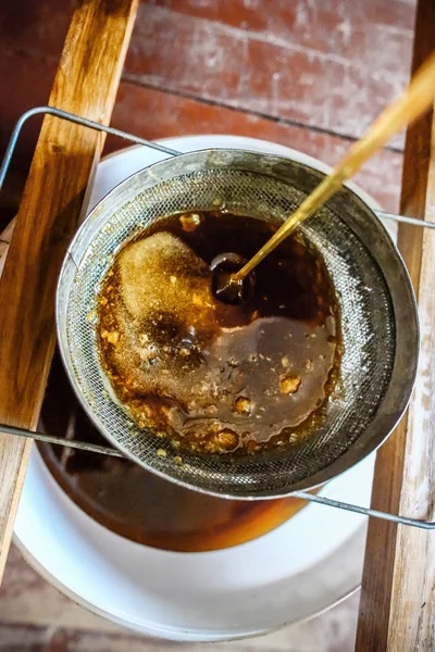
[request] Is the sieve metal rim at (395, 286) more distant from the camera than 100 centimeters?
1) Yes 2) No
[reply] 2
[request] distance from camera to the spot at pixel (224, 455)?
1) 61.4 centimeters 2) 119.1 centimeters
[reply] 1
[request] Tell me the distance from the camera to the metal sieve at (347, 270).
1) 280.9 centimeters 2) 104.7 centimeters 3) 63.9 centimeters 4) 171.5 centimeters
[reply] 3
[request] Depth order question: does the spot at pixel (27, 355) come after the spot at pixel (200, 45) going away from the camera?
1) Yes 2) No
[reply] 2
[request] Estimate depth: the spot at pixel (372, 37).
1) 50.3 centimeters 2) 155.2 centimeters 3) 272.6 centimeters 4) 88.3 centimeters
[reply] 4
